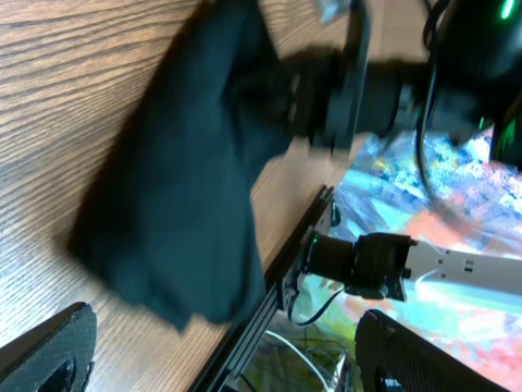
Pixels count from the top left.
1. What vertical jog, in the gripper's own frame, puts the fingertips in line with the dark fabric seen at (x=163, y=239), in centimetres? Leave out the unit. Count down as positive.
5.7
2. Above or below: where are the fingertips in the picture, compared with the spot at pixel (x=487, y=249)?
below
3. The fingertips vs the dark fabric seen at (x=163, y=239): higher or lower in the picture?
lower
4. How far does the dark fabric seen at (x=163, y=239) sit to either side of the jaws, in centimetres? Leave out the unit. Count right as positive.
-4.3
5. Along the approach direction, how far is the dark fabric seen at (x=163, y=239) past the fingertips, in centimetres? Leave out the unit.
13.0
